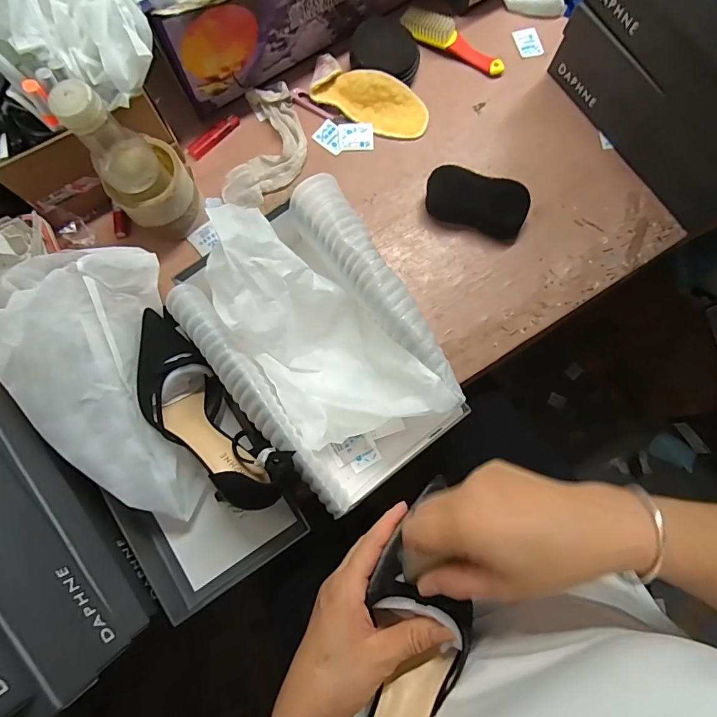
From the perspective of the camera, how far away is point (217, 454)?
43.4 centimetres

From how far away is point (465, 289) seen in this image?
20.90 inches

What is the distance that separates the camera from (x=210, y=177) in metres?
0.567

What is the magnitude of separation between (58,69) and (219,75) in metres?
0.183

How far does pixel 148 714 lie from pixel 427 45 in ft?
5.280

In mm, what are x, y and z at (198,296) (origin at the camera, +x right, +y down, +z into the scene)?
(-166, -64, 440)

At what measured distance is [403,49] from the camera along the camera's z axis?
0.572m

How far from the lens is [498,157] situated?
57.6 centimetres

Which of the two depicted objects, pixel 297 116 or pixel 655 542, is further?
pixel 297 116

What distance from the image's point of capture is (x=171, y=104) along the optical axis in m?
0.601

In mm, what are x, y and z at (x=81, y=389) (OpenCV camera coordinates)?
(-276, 31, 423)

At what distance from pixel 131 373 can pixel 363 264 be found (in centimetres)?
26.9

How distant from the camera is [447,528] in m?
0.257

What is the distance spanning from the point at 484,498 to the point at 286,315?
0.856 ft

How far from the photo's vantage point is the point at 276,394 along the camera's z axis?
448 millimetres

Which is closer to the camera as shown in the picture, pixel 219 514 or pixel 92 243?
pixel 219 514

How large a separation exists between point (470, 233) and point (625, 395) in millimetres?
902

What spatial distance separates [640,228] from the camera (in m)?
0.550

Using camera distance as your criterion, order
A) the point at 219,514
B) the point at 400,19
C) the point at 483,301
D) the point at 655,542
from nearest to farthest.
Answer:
1. the point at 655,542
2. the point at 219,514
3. the point at 483,301
4. the point at 400,19

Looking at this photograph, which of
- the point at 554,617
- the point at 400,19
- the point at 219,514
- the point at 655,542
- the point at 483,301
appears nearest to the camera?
the point at 655,542

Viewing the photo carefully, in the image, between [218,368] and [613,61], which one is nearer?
[218,368]

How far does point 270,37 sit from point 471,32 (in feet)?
0.959

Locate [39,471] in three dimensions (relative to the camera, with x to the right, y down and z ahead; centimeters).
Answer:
(-30.9, 10.9, 41.1)
